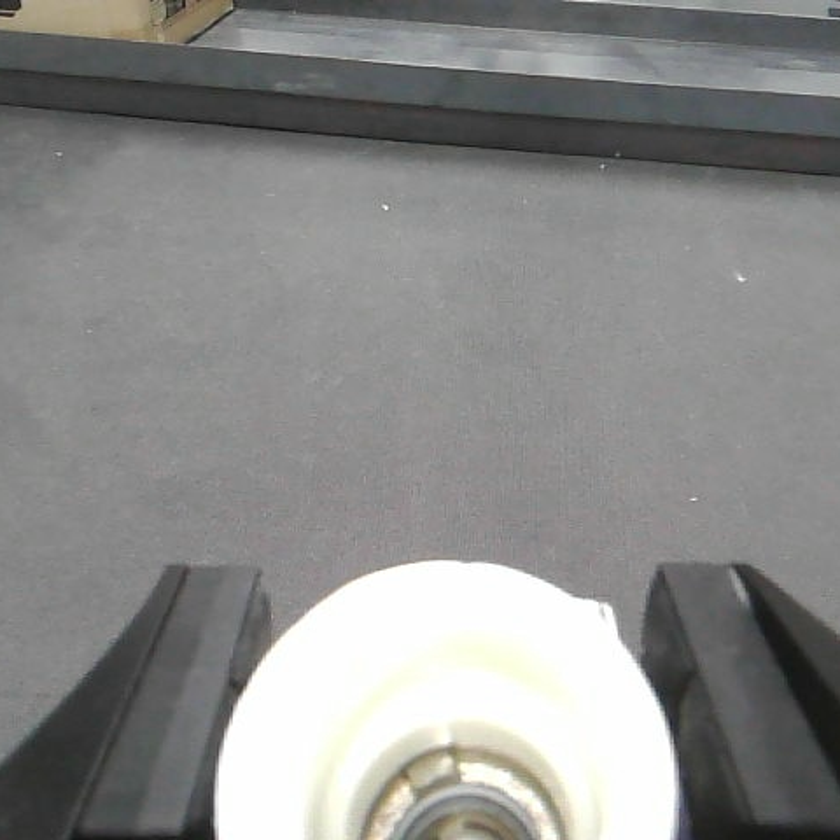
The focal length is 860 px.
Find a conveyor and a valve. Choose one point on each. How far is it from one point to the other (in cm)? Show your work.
Conveyor: at (422, 314), depth ≈ 67.4 cm
Valve: at (448, 700), depth ≈ 10.1 cm
Offset across the image ≈ 10.0 cm
Depth offset = 67.4 − 10.1 = 57.3 cm
Straight-line distance = √(offset across the image² + depth offset²) = √(10.0² + 57.3²) = 58.2 cm
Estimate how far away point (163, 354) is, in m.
0.631
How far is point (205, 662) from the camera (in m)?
0.091
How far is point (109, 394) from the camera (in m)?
0.598
